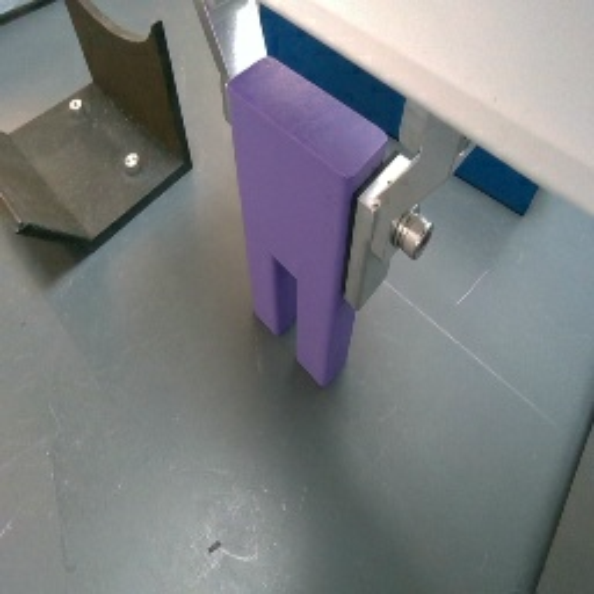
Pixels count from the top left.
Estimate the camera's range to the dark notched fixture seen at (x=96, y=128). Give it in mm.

Roughly 264 mm.

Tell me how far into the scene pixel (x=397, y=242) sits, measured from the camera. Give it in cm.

About 11.2 cm.

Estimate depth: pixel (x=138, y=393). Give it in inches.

Around 7.0 in.

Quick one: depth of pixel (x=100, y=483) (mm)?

Close to 160 mm.

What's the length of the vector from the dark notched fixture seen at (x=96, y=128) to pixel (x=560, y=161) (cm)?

About 28.8 cm.

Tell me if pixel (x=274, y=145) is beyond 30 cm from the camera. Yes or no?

no

